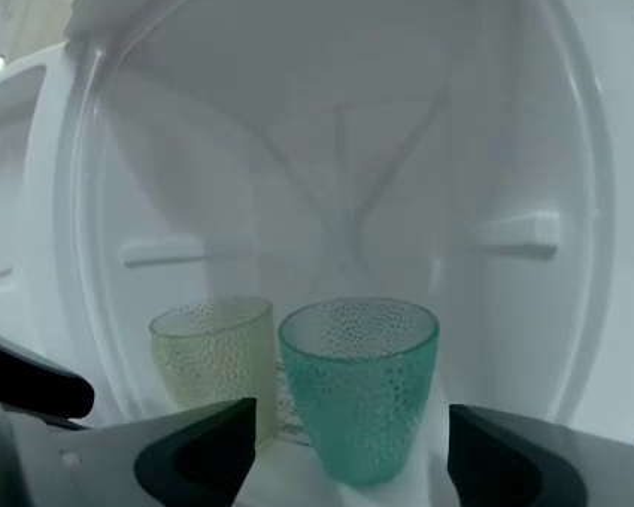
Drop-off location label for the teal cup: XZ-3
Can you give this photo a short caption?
Two textured cups inside a white compartment
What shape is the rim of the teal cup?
Round
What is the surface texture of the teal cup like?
It is covered in small, pebble-like bumps.
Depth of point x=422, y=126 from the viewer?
Approximately 18.2 cm.
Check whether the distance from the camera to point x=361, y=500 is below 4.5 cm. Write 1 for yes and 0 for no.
0
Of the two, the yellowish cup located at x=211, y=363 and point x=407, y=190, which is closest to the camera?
The yellowish cup located at x=211, y=363.
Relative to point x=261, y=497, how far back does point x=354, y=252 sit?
Approximately 12.2 cm.
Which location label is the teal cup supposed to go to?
The teal cup should go to XZ-3.
